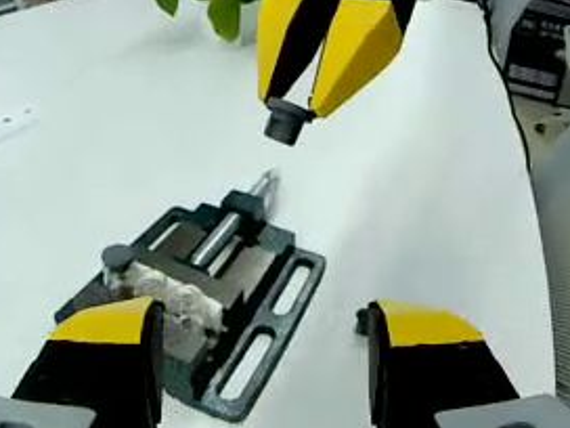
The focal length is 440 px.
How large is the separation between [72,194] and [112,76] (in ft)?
1.012

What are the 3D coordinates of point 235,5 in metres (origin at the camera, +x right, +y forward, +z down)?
(-0.084, 0.699, -0.357)

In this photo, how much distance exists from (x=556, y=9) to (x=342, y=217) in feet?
9.398

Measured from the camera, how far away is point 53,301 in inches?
10.78

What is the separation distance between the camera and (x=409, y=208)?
40.9 cm

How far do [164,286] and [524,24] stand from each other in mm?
3033

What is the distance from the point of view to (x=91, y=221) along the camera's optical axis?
0.347 meters

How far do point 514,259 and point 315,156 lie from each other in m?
0.233

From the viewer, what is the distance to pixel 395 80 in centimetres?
69.9

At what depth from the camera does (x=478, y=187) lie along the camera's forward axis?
1.470 ft

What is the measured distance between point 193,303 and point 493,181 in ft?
1.210

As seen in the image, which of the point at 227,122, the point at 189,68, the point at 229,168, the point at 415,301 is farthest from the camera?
the point at 189,68

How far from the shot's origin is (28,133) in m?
0.449

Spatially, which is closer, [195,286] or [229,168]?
[195,286]

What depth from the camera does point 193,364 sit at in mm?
216

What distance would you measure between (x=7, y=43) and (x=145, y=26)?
1.015 feet

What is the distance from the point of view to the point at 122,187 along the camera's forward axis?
1.281ft

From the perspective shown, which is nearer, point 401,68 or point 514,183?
point 514,183

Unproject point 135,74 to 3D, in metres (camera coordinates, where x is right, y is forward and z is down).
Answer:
(-0.228, 0.621, -0.206)

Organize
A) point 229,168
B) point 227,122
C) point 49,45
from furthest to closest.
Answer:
point 49,45 → point 227,122 → point 229,168

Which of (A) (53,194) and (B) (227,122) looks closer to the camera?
(A) (53,194)

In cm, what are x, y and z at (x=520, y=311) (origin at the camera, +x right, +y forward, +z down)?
(18.1, 30.5, 8.4)

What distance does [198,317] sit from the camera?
0.767 ft
